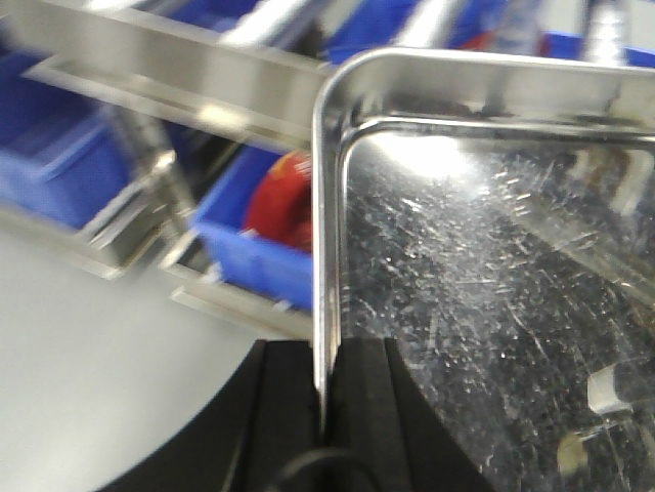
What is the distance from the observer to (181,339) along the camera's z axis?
1.080 meters

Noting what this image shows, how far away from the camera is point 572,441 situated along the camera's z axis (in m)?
0.155

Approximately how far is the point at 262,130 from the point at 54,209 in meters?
0.832

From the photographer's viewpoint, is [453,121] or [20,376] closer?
[453,121]

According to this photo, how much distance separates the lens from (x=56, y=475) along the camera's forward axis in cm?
99.1

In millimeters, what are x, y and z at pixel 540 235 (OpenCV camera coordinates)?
(78, 4, 176)

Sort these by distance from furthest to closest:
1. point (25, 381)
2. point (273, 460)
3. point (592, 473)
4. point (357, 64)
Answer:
1. point (25, 381)
2. point (357, 64)
3. point (592, 473)
4. point (273, 460)

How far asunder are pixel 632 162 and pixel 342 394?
0.163 m

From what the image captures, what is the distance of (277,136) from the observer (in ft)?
1.781

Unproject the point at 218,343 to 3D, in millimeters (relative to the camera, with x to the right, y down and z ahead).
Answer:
(-220, 268, 1130)

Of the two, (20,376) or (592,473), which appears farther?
(20,376)

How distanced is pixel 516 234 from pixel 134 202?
47.37 inches

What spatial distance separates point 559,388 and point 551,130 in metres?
0.093

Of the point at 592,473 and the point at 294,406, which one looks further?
the point at 592,473

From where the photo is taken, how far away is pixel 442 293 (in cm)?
16.5

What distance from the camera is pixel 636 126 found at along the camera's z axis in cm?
20.6

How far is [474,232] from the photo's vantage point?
17.4 centimetres

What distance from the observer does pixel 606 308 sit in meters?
0.170

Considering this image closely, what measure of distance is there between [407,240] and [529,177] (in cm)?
5.3

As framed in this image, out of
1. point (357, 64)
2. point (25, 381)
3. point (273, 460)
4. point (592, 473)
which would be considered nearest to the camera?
point (273, 460)

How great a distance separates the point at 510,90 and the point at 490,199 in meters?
0.058

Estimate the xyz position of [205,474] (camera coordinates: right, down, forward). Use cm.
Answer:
(-1.5, 3.3, 6.8)

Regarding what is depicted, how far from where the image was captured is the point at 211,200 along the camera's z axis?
92.6 cm
